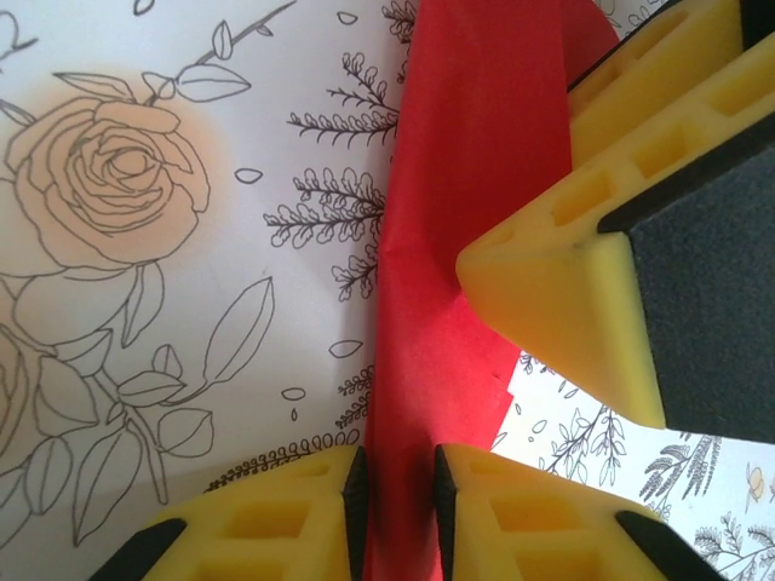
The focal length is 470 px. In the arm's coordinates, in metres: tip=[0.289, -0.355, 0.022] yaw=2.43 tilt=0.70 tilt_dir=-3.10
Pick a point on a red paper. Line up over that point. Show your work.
Red paper: at (472, 157)
Spot straight below the gripper: (398, 462)
Error right in the picture ≈ 0.017 m
Error up in the picture ≈ 0.063 m
Picture right, in the arm's axes = (cos(yaw), sin(yaw)) = (cos(2.43), sin(2.43)) = (-0.757, 0.653)
Picture up, in the arm's axes = (-sin(yaw), cos(yaw)) = (-0.653, -0.757)
Move = error right * picture right + error up * picture up = 0.017 * (-0.757, 0.653) + 0.063 * (-0.653, -0.757) = (-0.054, -0.037) m
Target = tip + move = (0.289, -0.355) + (-0.054, -0.037) = (0.235, -0.392) m
Length of the move = sqrt((-0.054)^2 + (-0.037)^2) = 0.065 m
Lined up to begin with (within 0.02 m)? 0.065 >= 0.02, so no
